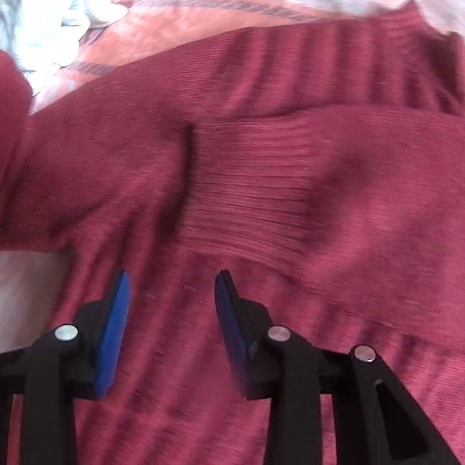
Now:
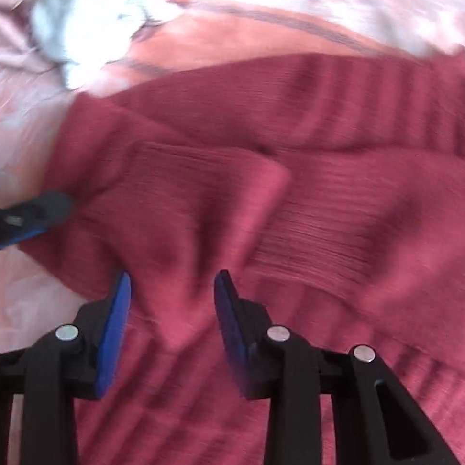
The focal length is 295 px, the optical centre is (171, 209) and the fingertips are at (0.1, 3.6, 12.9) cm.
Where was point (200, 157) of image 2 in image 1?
[130, 141]
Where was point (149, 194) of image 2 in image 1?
[80, 184]
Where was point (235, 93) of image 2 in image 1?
[165, 76]
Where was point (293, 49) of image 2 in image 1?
[228, 28]
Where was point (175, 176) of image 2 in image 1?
[106, 163]
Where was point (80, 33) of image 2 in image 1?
[30, 42]
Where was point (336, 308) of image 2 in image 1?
[276, 282]
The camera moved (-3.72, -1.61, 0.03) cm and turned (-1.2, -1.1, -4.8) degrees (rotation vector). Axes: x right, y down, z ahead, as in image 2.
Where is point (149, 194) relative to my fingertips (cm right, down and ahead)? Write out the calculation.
In image 1: (80, 184)
Lens distortion: small
Corrected for the turn = (80, 184) rotated by (1.2, 1.1, 4.8) degrees = (89, 171)
Parallax in x = 89 - 149 = -60 px
Pixels from centre = 89 - 171 = -82 px
Depth = (focal length · move right - pixels from centre · move ahead) / parallax = (295 · (-3.72) - (-82) · 0.03) / (-60) = (-1097.4 - (-2.46)) / (-60) = -1094.94 / (-60) = 18.2 cm
Right of the camera = (x - centre x) · depth / focal length = (149 - 171) · 18.2 / 295 = -1.4 cm
Down from the camera = (y - centre y) · depth / focal length = (194 - 209) · 18.2 / 295 = -0.9 cm
From the fingertips = (right, down, depth) - fingertips = (-1.4, -0.9, 18.2) - (0.1, 3.6, 12.9) = (-1.5, -4.5, 5.3) cm
Between the fingers? no
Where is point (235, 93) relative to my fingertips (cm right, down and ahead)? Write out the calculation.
In image 1: (165, 76)
Lens distortion: too large to triangulate
Depth by eye ≈ 19.5 cm
Right of the camera ≈ 4.6 cm
Down from the camera ≈ -8.3 cm
From the fingertips = (right, down, depth) - fingertips = (4.6, -8.3, 19.5) - (0.1, 3.6, 12.9) = (4.5, -11.9, 6.6) cm
Between the fingers? no
